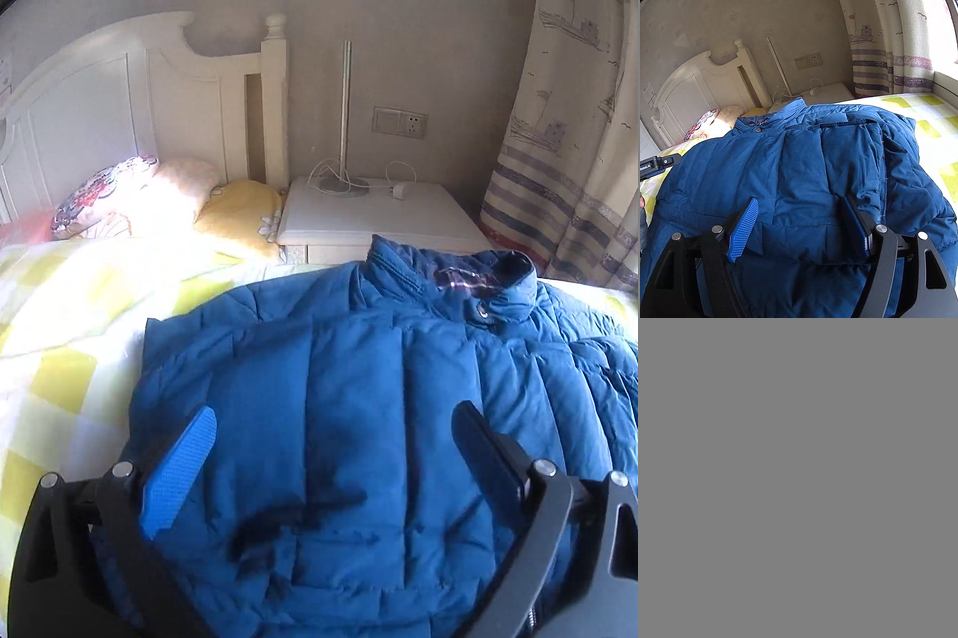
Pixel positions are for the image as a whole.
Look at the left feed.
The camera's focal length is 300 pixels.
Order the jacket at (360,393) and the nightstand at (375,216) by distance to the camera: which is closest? the jacket
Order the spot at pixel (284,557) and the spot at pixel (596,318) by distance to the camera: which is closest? the spot at pixel (284,557)
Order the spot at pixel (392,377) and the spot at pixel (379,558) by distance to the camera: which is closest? the spot at pixel (379,558)
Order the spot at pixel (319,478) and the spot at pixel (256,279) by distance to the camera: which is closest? the spot at pixel (319,478)
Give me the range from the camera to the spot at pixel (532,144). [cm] 52.5 cm
